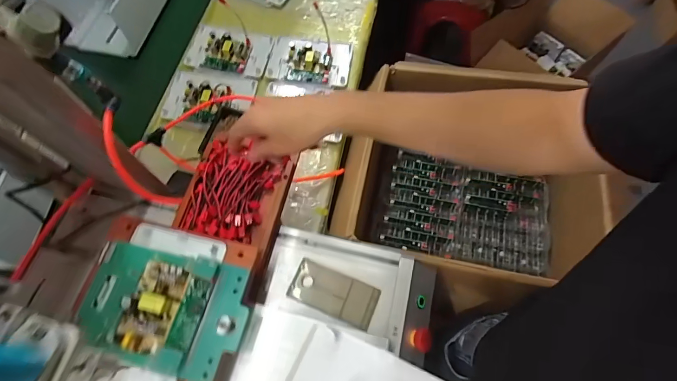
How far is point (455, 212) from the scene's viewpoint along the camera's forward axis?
2.759ft

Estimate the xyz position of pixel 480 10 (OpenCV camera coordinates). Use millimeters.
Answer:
(540, -682, 1397)

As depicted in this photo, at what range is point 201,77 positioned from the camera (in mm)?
812

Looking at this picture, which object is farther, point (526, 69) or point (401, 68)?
point (526, 69)

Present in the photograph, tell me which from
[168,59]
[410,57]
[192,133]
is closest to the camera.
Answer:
[192,133]

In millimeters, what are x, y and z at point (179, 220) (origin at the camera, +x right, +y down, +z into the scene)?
(-236, 45, 548)

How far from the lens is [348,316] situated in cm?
49.6

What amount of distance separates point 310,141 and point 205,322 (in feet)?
0.808

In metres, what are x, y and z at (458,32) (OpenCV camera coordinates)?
(0.481, -0.632, 1.472)

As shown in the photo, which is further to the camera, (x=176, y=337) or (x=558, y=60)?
(x=558, y=60)

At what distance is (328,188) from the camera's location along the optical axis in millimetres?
737

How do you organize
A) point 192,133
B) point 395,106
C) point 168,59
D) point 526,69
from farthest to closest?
1. point 526,69
2. point 168,59
3. point 192,133
4. point 395,106

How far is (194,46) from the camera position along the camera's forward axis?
86.7 cm

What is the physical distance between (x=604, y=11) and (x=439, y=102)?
1541 mm

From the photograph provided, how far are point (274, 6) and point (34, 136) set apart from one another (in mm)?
653

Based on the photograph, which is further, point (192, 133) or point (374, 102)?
point (192, 133)

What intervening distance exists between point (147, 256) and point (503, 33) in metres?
1.523

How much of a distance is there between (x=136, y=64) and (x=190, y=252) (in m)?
0.646

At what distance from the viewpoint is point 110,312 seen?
0.436 meters

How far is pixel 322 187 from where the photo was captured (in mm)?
738

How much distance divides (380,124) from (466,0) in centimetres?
126.1

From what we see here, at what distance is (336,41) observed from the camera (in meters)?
0.882

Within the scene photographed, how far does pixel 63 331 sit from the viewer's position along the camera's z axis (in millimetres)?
269
